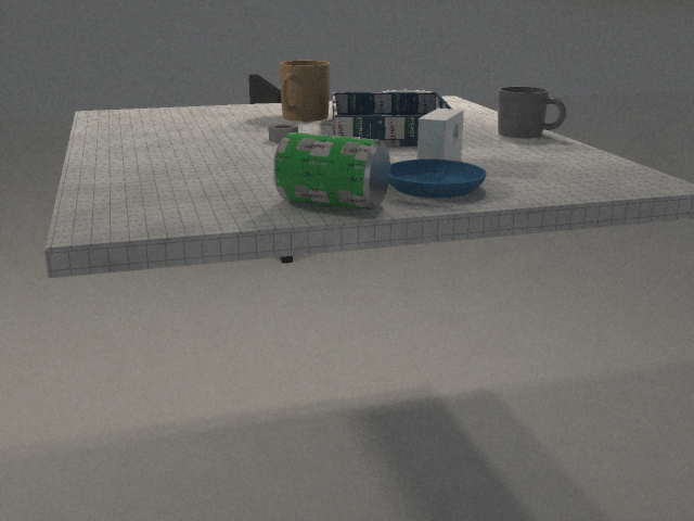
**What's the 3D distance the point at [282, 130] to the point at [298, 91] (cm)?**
17.7cm

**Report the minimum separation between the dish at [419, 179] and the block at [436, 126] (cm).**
0.8cm

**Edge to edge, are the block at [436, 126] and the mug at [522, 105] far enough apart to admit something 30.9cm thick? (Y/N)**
N

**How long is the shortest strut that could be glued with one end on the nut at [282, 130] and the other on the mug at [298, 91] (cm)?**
10.8cm

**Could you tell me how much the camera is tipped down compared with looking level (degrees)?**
20 degrees

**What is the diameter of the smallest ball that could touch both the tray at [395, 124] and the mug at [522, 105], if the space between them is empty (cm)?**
7.7cm

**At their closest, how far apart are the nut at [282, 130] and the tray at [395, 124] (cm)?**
5.4cm

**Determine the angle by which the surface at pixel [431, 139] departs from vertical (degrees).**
0 degrees

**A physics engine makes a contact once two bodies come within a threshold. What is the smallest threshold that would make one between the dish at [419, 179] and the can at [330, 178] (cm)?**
2.3cm

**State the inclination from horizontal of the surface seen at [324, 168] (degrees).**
74 degrees

